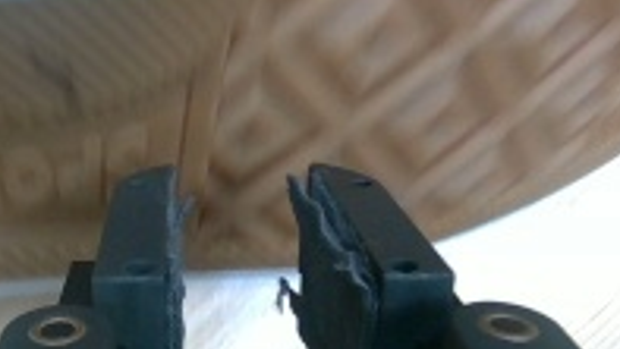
Question: Estimate the real-world distance between the spot at pixel <479, 136> and the spot at pixel <61, 161>.
Answer: It comes to 88 millimetres.

Question: Estimate the real-world distance between the spot at pixel <29, 155> and the spot at pixel <118, 256>.
Answer: It comes to 53 millimetres.

Question: Estimate the real-world distance between the spot at pixel <221, 155> and the spot at pixel <196, 259>.
Answer: It comes to 23 millimetres.

Question: I want to know how far the spot at pixel <221, 155> is from the camera.
Answer: Approximately 138 millimetres.

Question: Of the spot at pixel <479, 136> and the spot at pixel <29, 155>, which sits deeper in the scene?
Answer: It's the spot at pixel <479, 136>.

